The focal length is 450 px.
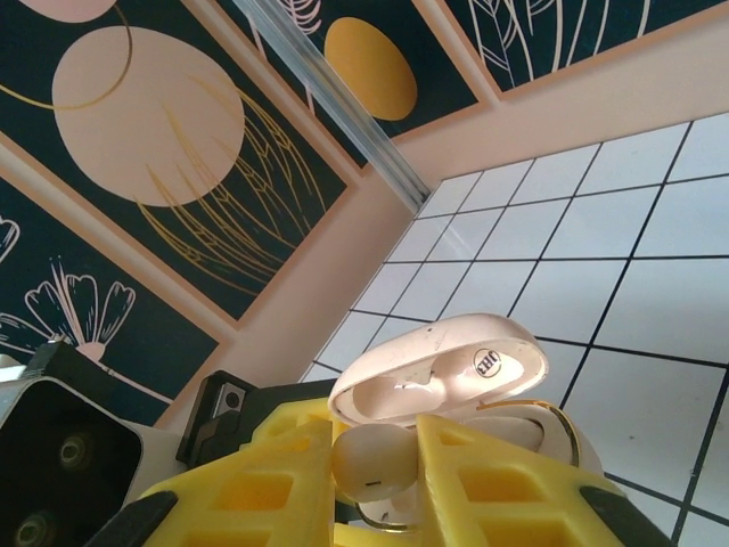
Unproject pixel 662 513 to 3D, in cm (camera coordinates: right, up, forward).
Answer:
(18.3, -14.4, 27.3)

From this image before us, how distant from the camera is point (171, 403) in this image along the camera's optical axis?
657 millimetres

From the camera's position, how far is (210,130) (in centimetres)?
68.6

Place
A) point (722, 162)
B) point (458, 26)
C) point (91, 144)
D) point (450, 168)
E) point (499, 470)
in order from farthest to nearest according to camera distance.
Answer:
point (450, 168), point (91, 144), point (458, 26), point (722, 162), point (499, 470)

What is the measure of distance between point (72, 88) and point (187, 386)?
17.27 inches

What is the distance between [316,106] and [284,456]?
0.78m

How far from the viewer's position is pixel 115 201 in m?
0.62

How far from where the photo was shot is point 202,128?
0.68m

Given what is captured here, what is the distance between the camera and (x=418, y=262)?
0.68 meters

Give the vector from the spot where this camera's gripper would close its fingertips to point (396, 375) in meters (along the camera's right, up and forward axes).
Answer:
(0.005, 0.013, 0.008)

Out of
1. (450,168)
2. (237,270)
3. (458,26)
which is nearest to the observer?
(458,26)

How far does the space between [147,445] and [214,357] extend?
0.58m

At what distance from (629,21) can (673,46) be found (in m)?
0.05

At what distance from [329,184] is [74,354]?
27.35 inches

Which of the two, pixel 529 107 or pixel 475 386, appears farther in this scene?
pixel 529 107

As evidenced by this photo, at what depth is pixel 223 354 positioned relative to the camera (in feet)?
2.29

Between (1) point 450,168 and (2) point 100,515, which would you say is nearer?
(2) point 100,515

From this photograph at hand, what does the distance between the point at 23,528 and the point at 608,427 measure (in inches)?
13.72

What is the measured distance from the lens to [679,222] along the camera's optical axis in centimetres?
40.8

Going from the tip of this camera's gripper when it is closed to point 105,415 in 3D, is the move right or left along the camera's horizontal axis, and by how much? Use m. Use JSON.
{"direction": "left", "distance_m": 0.071}

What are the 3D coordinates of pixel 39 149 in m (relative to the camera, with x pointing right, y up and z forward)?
(-0.417, 0.165, 0.571)

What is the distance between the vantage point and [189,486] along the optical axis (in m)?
0.07

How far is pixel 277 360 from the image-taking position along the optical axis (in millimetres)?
738

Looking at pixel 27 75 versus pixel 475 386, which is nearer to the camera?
pixel 475 386

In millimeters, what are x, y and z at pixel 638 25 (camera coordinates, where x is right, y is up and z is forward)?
(275, 253, 446)

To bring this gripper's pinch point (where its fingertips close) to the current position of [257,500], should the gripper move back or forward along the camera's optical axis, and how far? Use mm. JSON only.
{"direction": "back", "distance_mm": 21}

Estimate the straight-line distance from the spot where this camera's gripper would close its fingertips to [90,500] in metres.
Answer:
0.08
